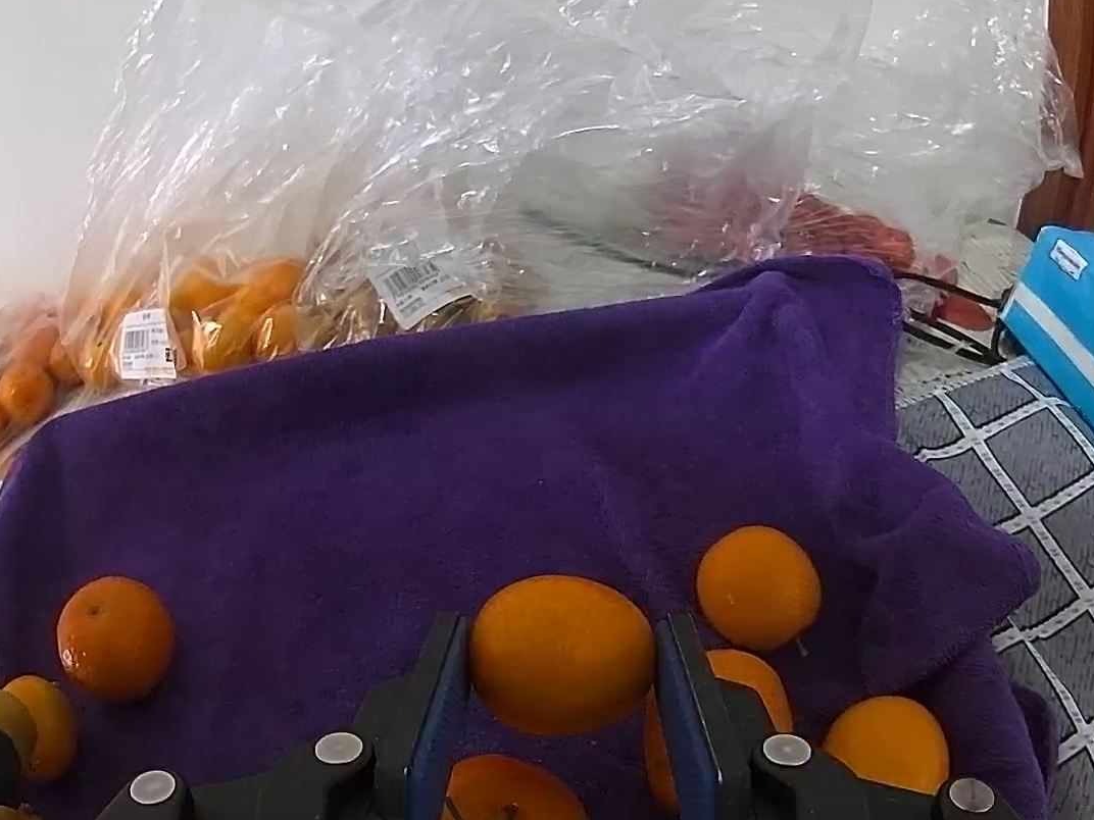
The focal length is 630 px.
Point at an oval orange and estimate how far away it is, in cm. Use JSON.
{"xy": [560, 654], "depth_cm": 10.6}
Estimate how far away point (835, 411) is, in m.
0.180
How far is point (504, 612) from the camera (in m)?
0.112
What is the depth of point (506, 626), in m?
0.110
